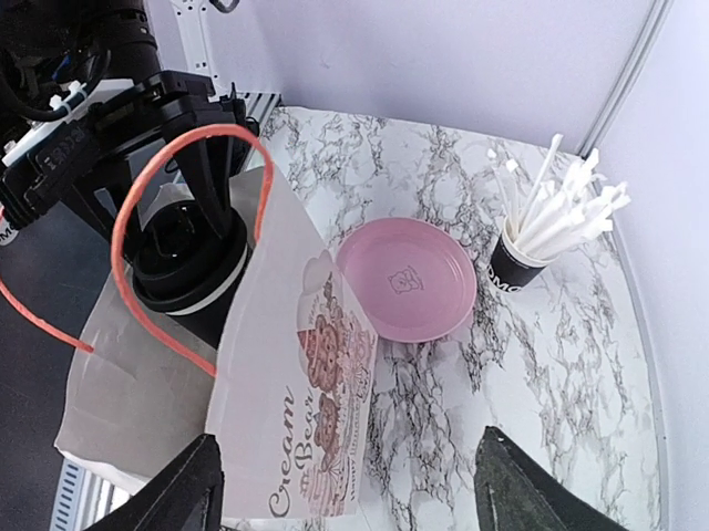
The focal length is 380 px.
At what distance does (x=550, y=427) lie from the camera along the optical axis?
1.386 feet

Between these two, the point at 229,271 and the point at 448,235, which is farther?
the point at 448,235

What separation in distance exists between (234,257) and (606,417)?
53.3 cm

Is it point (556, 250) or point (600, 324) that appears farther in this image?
point (600, 324)

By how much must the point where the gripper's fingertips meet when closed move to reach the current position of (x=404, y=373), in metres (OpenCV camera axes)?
(0.073, 0.086, 0.368)

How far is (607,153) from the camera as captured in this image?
69.3 cm

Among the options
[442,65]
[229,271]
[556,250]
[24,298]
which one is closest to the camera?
[229,271]

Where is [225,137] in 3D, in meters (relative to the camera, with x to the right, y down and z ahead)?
(-0.076, -0.079, 0.224)

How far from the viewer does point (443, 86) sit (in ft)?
2.374

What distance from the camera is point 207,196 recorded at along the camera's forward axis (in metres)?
0.204

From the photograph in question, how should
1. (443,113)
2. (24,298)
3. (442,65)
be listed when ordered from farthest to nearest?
(443,113) → (442,65) → (24,298)

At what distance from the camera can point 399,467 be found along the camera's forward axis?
0.395 m

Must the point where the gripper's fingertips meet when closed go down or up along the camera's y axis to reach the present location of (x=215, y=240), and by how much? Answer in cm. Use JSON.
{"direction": "up", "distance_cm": 6.5}

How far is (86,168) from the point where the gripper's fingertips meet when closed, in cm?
15.7

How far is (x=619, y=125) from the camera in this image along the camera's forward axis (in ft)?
2.115

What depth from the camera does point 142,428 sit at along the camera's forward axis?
0.237 m

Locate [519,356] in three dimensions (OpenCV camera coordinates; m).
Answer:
(0.238, 0.129, 0.478)

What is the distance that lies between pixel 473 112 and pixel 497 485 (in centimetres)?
82.6

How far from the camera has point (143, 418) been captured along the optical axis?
241 mm

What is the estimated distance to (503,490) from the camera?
0.073 meters

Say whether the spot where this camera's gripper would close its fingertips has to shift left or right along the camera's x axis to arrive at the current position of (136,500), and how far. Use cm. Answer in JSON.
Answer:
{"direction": "left", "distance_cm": 4.4}

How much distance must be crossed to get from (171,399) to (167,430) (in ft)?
0.086

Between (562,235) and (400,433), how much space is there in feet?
0.949

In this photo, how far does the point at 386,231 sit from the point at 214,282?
378 mm

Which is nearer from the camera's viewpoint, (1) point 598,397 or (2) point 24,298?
(1) point 598,397

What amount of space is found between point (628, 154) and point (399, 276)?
56.7cm

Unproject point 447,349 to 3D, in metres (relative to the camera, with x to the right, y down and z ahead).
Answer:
(0.133, 0.113, 0.482)
